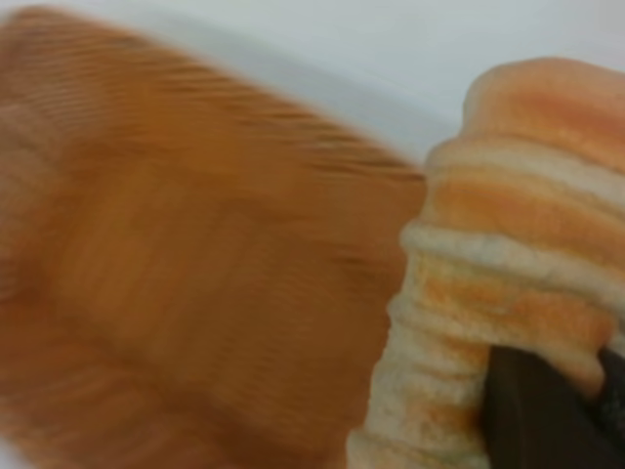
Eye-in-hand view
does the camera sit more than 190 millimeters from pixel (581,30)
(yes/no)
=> yes
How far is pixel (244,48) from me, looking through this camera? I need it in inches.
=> The camera is separated from pixel (244,48) by 14.7 inches.
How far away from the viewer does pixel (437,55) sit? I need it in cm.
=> Pixel (437,55) has a depth from the camera of 34.1 centimeters.
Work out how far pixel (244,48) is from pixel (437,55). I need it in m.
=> The distance of pixel (244,48) from pixel (437,55) is about 0.119 meters.
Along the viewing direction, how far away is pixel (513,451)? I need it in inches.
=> The distance between the lens and pixel (513,451) is 3.4 inches.
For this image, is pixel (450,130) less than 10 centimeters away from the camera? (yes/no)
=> no
